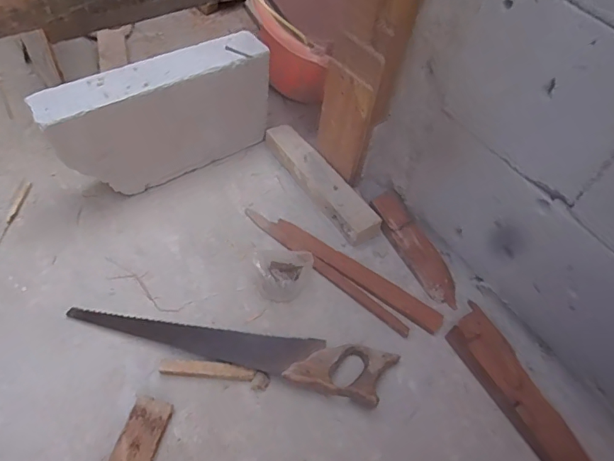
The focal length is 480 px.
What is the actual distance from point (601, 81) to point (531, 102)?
0.285ft

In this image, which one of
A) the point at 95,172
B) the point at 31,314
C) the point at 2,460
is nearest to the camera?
the point at 2,460

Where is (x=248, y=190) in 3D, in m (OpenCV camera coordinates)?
(-0.107, -0.073, 0.867)

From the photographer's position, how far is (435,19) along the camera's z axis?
2.054 feet

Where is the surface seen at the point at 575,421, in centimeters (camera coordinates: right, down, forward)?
(38.3, 27.1, 68.2)

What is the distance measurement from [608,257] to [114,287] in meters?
0.668

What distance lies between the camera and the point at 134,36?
1094mm

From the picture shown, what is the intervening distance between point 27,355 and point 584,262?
2.430 feet

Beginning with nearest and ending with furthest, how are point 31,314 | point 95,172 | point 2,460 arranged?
point 2,460
point 31,314
point 95,172

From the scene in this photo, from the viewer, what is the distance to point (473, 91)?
627 millimetres

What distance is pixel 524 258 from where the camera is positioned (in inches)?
26.51

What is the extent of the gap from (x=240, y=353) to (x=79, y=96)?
1.419 ft

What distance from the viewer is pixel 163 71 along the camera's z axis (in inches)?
28.68

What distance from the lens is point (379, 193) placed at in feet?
2.916

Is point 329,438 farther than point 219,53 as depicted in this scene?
No

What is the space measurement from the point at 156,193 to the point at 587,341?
0.707 meters

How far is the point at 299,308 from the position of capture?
732 millimetres

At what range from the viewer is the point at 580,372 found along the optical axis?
2.201 ft

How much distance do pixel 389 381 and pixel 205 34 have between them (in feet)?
3.033

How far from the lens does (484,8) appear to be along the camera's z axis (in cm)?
56.9

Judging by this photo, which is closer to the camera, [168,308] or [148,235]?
[168,308]

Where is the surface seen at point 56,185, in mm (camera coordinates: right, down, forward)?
(-441, -79, 831)

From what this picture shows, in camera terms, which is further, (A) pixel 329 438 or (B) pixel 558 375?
(B) pixel 558 375
